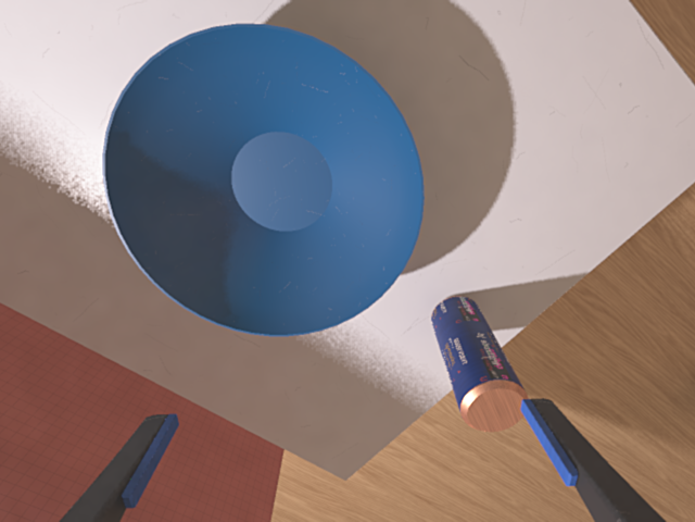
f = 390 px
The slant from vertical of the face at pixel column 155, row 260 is 37°.
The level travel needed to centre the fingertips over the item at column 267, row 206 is 64 mm.
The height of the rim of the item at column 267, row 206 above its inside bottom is 69 mm.
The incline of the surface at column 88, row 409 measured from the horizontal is 90°.
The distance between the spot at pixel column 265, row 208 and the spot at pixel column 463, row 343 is 217 mm.
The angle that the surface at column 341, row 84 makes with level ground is 47°.
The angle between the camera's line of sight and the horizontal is 65°.
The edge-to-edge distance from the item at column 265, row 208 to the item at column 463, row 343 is 82 mm.
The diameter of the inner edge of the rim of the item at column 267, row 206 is 232 mm.
